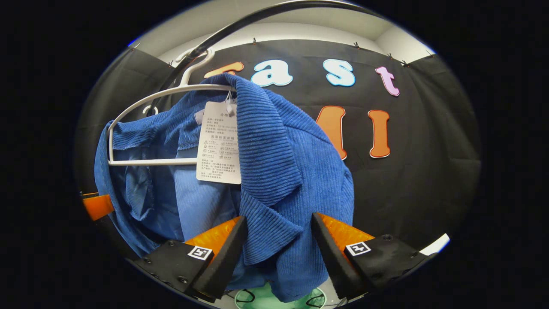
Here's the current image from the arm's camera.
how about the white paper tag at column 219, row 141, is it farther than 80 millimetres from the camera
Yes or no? yes
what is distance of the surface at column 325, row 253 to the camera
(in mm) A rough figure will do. 80
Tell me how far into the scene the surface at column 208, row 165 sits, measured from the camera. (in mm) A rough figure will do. 138
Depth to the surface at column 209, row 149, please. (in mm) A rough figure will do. 137
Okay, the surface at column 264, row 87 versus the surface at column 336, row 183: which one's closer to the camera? surface at column 336, row 183
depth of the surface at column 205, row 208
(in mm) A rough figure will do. 135
